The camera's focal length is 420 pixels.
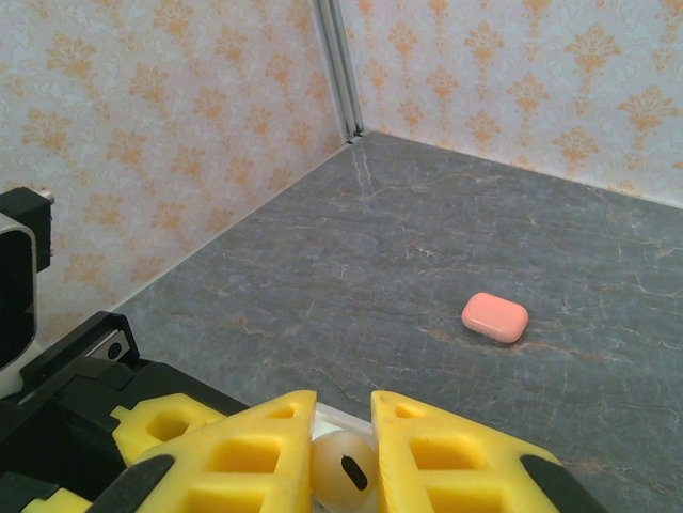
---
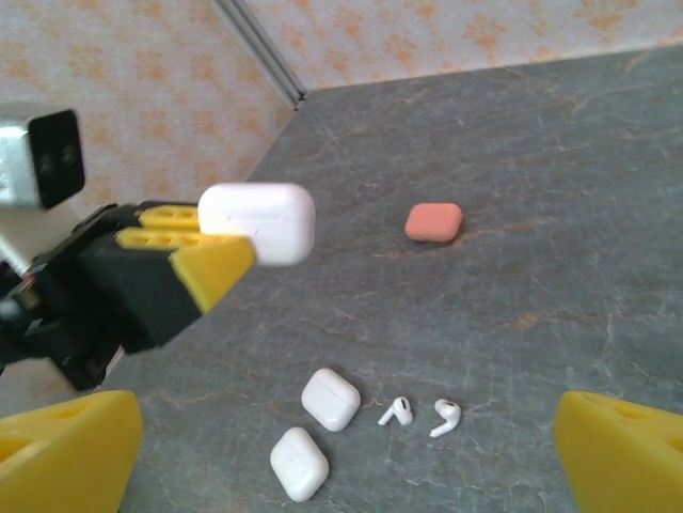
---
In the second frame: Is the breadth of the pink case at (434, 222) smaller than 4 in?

Yes.

